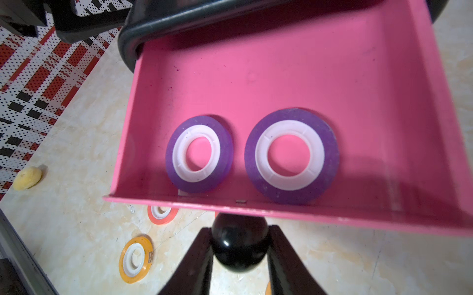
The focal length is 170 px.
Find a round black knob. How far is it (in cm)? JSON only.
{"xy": [240, 239], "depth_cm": 7.5}
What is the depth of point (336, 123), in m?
0.096
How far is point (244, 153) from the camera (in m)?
0.113
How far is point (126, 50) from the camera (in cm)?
11.6
